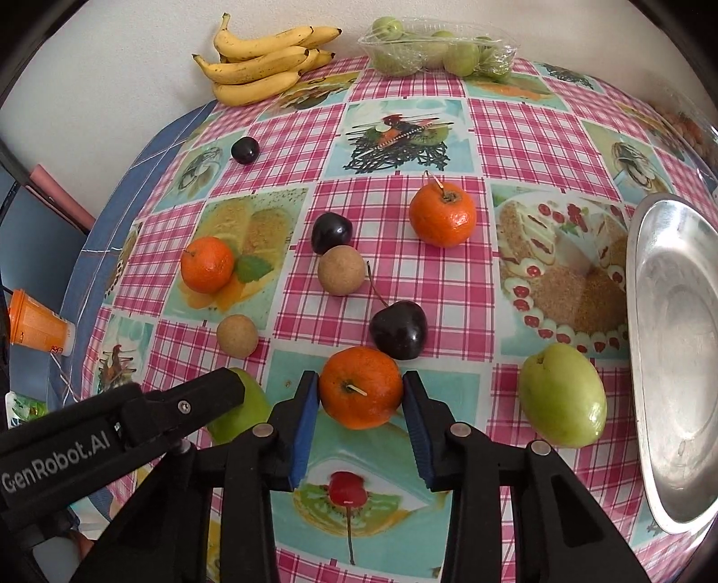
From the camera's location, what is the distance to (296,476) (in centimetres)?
6.6

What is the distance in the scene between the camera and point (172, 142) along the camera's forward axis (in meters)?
0.362

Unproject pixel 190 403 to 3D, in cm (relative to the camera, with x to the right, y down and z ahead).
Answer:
(-6.3, 3.6, 8.5)

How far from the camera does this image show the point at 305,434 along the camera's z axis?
0.084 m

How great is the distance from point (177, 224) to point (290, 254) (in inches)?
6.39

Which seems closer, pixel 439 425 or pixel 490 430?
pixel 439 425

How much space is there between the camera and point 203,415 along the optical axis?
90 millimetres

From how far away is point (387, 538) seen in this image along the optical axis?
10.1 centimetres

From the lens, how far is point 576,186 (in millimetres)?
140

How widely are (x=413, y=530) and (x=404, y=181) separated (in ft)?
0.688

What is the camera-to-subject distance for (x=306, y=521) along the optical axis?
0.369 ft

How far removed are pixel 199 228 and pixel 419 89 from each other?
0.864 feet

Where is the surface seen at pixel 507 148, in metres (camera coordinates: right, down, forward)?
(0.119, -0.127, 0.167)

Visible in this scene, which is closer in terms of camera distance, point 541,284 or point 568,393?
point 568,393

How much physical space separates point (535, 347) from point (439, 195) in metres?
0.092

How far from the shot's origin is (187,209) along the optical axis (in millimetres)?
235

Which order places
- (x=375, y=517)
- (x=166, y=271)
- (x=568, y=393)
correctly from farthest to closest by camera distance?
(x=166, y=271), (x=375, y=517), (x=568, y=393)

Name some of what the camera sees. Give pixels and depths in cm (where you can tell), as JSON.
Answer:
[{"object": "orange tangerine", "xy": [361, 388], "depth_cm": 10.4}, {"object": "steel tray", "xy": [673, 350]}, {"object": "green apple-like fruit", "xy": [562, 395], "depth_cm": 7.9}, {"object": "orange cup", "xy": [33, 321]}, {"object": "dark cherry", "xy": [399, 329], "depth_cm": 12.2}]
